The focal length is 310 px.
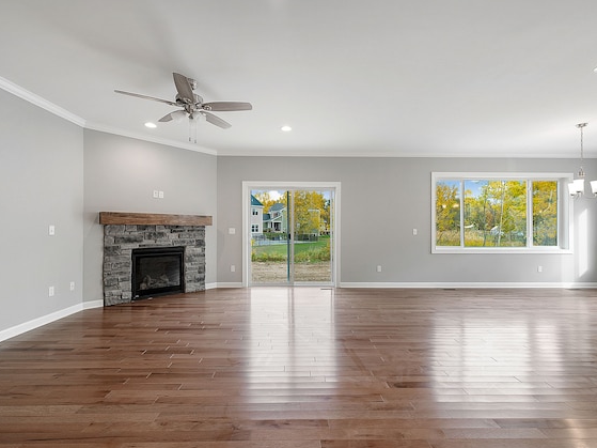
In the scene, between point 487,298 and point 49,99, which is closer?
point 49,99

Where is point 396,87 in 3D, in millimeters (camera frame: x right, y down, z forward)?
(1089, -1516, 3456)

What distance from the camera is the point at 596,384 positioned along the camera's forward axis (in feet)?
7.95

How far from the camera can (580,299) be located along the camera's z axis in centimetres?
530

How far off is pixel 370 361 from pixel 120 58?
362 cm

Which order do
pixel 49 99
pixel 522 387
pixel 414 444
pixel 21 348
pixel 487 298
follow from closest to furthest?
1. pixel 414 444
2. pixel 522 387
3. pixel 21 348
4. pixel 49 99
5. pixel 487 298

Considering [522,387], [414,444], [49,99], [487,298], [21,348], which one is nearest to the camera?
[414,444]

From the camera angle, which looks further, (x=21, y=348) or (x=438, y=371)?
(x=21, y=348)

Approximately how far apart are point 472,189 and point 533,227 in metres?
1.52

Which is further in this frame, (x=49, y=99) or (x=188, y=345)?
(x=49, y=99)

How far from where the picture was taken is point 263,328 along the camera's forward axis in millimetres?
3802

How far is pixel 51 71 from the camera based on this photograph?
320cm

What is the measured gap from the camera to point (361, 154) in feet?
21.2

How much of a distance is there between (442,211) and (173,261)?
5.51 metres

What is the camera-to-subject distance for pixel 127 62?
2.97 meters

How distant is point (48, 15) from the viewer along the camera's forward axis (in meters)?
2.33

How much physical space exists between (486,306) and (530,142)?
124 inches

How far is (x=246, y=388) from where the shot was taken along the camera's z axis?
2.37 meters

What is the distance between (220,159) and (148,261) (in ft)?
7.90

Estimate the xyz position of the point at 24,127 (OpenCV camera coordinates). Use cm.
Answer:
(-326, -114, 372)

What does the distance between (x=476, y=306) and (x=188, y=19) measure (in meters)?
5.24

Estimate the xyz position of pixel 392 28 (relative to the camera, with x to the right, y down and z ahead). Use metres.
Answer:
(0.73, -1.52, 2.43)

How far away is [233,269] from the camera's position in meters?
6.40
